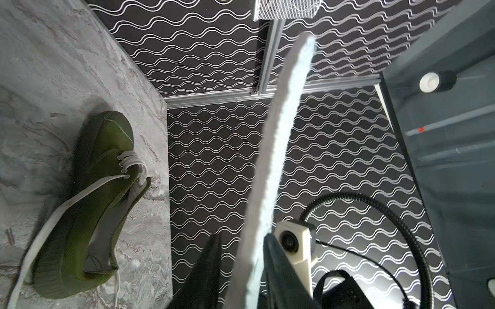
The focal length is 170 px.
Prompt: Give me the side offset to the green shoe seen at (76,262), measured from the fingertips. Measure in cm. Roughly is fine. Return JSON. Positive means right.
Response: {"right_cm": -19}

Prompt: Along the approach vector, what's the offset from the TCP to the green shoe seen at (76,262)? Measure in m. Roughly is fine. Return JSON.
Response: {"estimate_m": 0.06}

